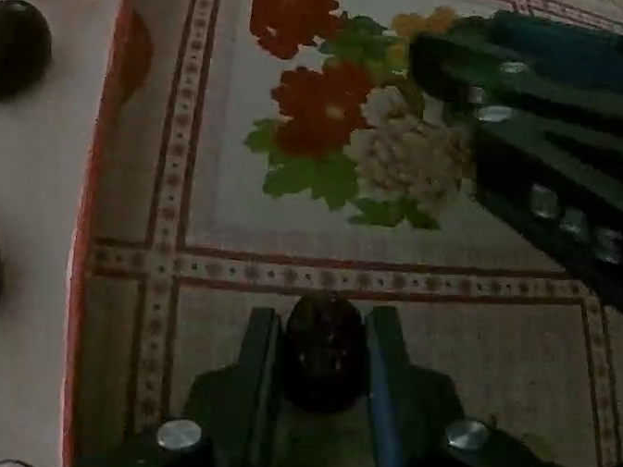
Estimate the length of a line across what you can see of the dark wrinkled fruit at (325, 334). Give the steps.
True size ≈ 2.7 cm
Opposite edges: (325, 291), (325, 414)
Apparent size = 414 - 291 = 123 px
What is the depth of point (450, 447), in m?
0.070
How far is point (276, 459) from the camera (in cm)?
11.4
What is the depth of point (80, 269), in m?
0.096
